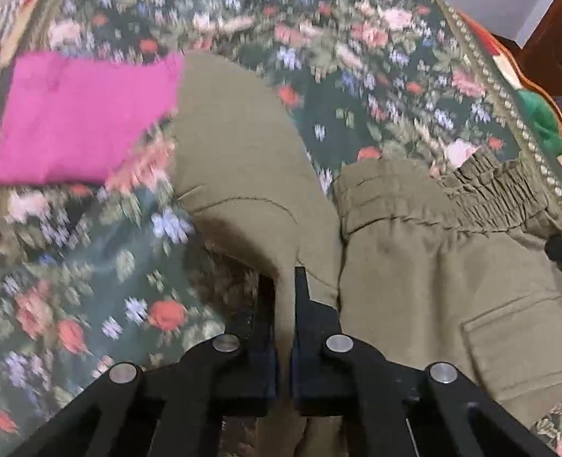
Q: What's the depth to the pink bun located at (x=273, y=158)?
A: This image doesn't seem to have a pink bun in it.
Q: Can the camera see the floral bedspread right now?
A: yes
